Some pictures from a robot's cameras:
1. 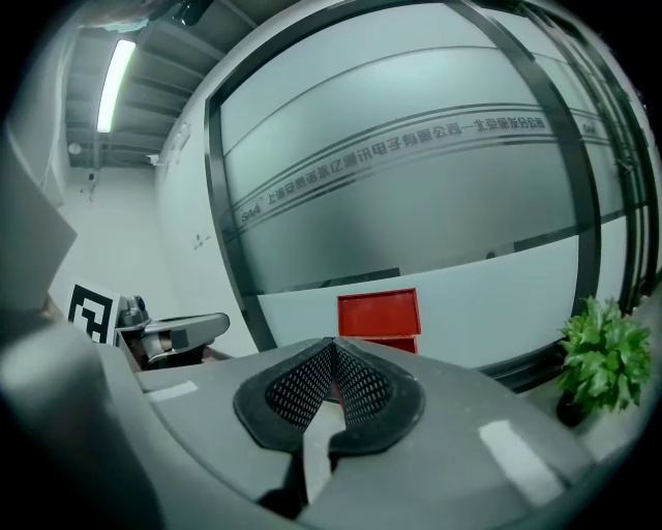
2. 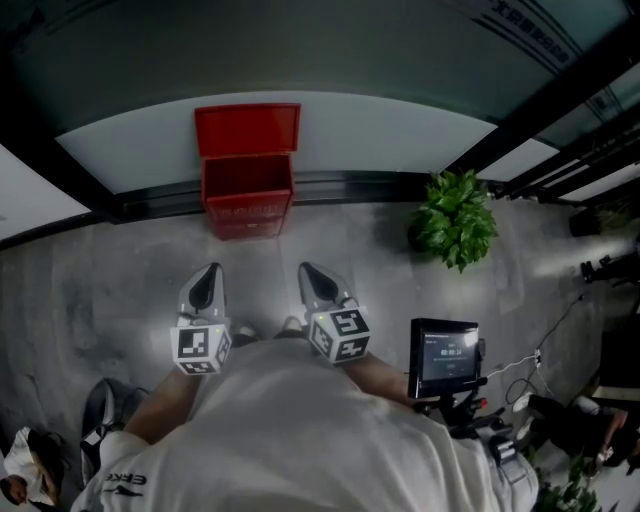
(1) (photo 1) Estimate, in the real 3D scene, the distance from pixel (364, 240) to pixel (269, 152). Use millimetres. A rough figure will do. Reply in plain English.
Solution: Looks like 737 millimeters.
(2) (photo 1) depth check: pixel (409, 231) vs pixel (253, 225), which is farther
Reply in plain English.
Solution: My answer is pixel (253, 225).
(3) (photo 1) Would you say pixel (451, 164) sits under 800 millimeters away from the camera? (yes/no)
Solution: Yes
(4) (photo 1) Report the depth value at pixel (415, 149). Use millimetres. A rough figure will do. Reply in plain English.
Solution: The depth is 510 millimeters.
